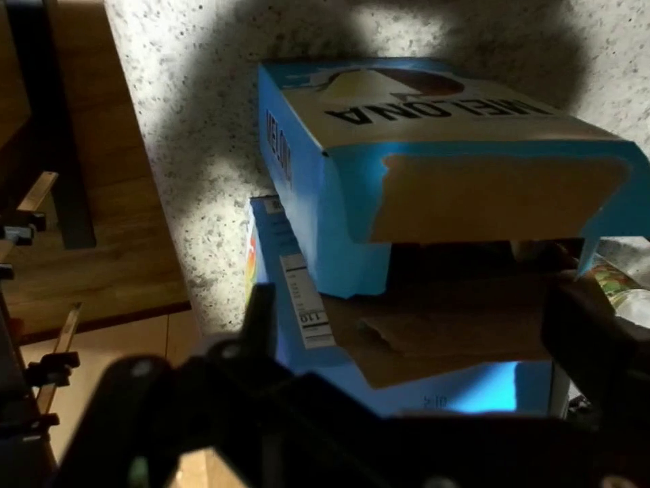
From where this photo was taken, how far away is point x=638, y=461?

7.4 cm

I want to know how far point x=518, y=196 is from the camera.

17.9 cm

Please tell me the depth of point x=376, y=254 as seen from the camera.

19.7 cm

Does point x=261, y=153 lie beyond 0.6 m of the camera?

no

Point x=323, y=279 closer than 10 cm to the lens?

no

